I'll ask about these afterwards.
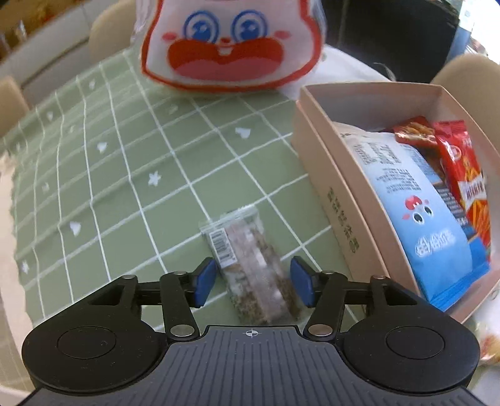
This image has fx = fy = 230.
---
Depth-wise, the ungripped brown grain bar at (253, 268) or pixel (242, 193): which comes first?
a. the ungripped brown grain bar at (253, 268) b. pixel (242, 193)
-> a
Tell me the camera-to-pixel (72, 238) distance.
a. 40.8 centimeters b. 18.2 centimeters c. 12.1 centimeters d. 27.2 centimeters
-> b
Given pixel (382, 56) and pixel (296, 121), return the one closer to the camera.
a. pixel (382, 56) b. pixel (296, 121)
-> b
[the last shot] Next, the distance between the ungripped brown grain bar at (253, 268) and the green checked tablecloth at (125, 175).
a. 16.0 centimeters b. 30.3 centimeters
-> a
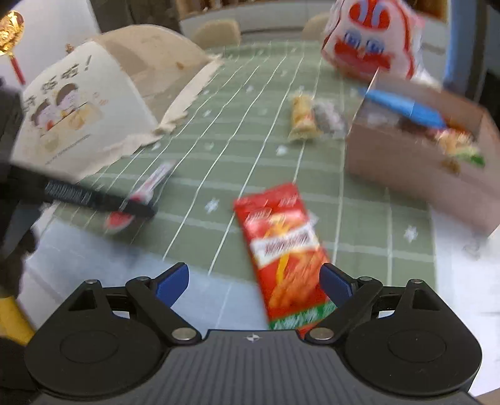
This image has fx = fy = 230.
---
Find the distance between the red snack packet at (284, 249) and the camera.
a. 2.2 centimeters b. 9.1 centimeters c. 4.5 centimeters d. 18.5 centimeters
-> d
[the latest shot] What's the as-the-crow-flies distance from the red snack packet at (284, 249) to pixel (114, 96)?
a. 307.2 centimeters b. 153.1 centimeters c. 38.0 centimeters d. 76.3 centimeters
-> c
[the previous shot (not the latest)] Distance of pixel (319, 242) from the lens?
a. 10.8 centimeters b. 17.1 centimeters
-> b
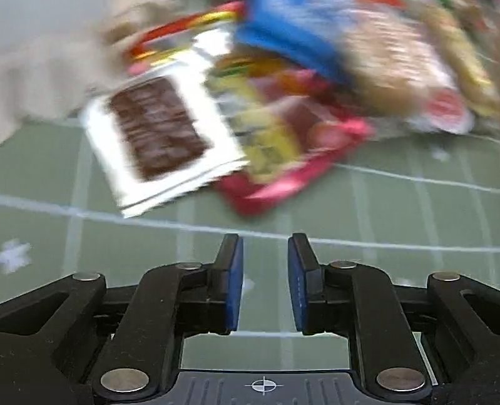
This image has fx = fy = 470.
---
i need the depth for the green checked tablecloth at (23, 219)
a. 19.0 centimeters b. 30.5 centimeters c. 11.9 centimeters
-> a
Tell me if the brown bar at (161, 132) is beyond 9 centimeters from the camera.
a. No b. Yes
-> b
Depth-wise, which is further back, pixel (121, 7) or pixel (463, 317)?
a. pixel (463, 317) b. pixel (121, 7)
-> b
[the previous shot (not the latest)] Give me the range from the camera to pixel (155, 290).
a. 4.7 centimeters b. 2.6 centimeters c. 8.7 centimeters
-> c
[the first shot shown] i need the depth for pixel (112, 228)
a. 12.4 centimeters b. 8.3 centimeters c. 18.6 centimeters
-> c
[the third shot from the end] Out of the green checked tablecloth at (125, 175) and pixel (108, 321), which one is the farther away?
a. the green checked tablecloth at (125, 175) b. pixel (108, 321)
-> a
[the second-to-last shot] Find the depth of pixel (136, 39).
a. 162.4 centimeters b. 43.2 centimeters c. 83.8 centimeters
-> b
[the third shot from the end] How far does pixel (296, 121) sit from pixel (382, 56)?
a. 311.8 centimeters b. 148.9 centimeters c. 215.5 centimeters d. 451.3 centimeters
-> b
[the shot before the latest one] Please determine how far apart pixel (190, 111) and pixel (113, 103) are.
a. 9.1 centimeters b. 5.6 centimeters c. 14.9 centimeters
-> c
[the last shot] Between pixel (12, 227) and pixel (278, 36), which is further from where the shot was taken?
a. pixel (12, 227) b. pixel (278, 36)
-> b
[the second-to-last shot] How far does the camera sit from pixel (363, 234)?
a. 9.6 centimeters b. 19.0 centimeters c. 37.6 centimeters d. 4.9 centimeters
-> b
